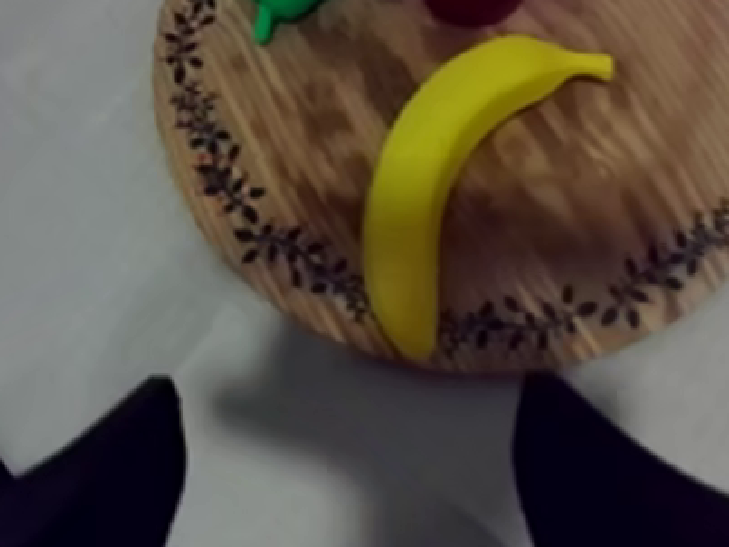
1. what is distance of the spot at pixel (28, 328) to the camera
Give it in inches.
12.7 inches
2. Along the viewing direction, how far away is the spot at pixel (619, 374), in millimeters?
276 millimeters
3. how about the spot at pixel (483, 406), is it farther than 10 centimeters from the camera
yes
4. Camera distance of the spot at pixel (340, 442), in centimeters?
29.1 centimeters
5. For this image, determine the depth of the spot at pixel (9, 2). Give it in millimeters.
347 millimeters
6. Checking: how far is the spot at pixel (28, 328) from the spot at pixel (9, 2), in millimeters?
189 millimeters
